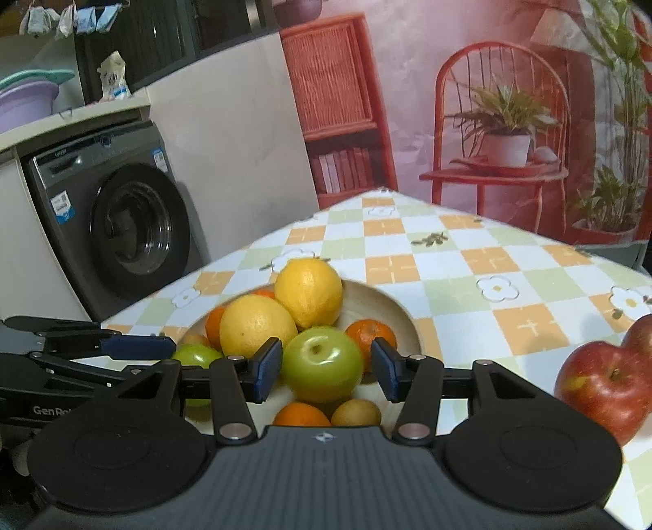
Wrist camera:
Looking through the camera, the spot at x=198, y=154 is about one hundred six centimetres away.
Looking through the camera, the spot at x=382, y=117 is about sixty-five centimetres away.
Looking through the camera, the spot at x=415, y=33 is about fifty-two centimetres away.
